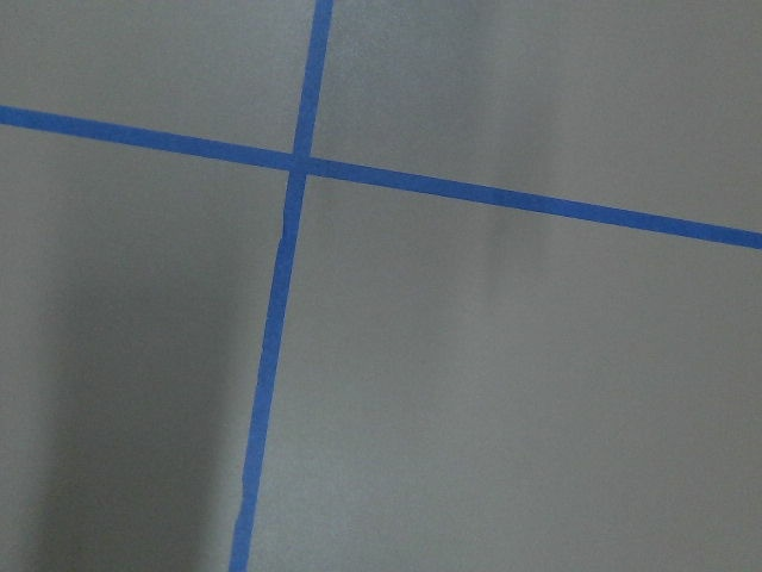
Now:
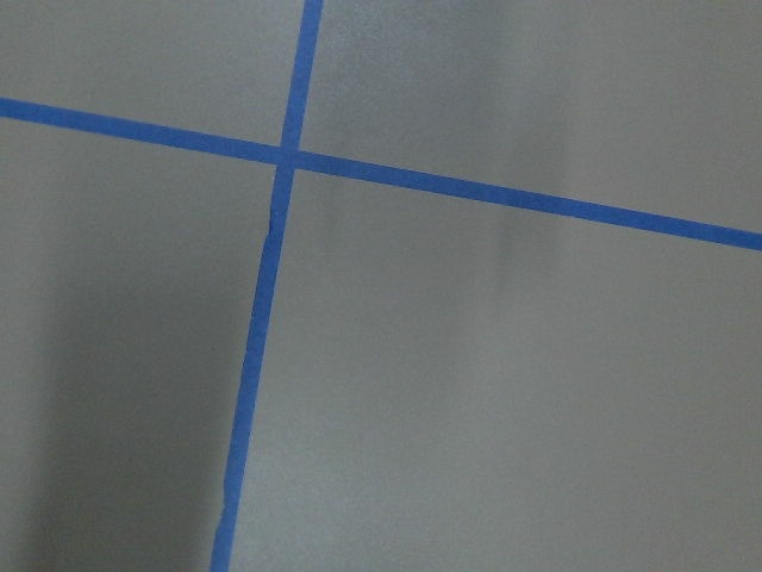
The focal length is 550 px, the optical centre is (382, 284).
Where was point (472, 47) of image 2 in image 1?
[474, 55]
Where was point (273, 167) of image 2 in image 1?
[286, 173]
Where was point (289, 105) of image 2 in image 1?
[301, 113]
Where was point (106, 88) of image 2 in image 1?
[124, 99]
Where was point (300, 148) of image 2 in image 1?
[312, 155]
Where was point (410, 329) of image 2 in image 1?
[418, 327]
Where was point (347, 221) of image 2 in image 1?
[357, 224]
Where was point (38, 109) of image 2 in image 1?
[59, 119]
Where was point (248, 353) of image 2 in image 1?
[264, 352]
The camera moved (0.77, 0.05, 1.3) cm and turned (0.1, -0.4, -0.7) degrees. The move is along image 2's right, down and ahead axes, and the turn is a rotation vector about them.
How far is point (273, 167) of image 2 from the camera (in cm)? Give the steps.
Same point in image 1: (286, 173)
Lens distortion: small
Corrected for the turn = (286, 173) rotated by (-0.1, 0.4, 0.7) degrees = (291, 173)
Shift in x = 291 - 273 = 18 px
Pixels from centre = 291 - 382 = -91 px
Depth = (focal length × move right - pixels from centre × move ahead) / shift = (550 × 0.77 - (-91) × 1.3) / 18 = (423.5 - (-118.3)) / 18 = 541.8 / 18 = 30.1 cm
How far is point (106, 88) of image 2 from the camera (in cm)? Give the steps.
Same point in image 1: (124, 99)
Lens distortion: small
Corrected for the turn = (124, 99) rotated by (-0.1, 0.4, 0.7) degrees = (131, 98)
Shift in x = 131 - 106 = 25 px
Pixels from centre = 131 - 382 = -251 px
Depth = (focal length × move right - pixels from centre × move ahead) / shift = (550 × 0.77 - (-251) × 1.3) / 25 = (423.5 - (-326.3)) / 25 = 749.8 / 25 = 30.0 cm
